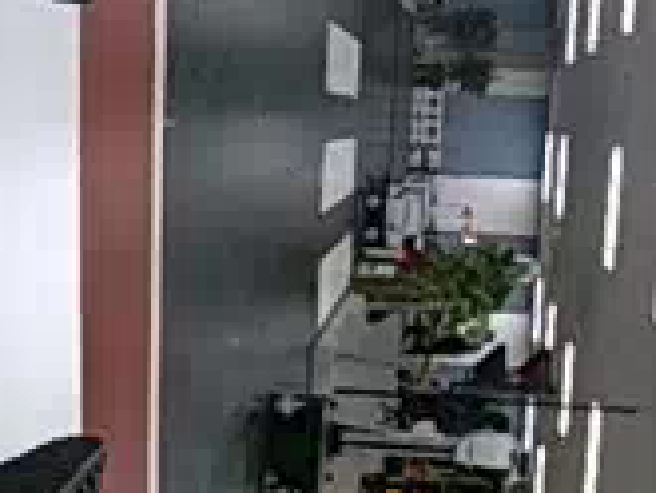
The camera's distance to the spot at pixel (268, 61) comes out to 4.75 metres.
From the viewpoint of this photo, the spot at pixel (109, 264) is 2.85 metres away.
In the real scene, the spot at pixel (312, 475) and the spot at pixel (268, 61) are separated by 2.40 metres, point to point.
